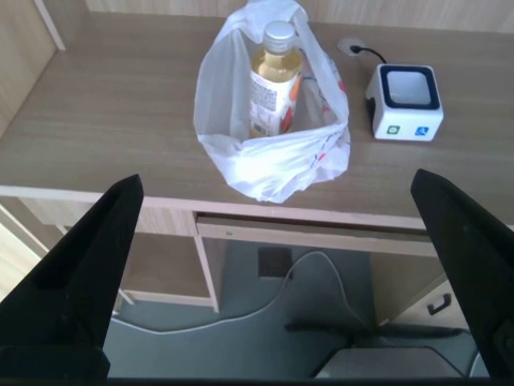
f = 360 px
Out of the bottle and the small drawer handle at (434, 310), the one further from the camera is the small drawer handle.
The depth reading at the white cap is 17 in.
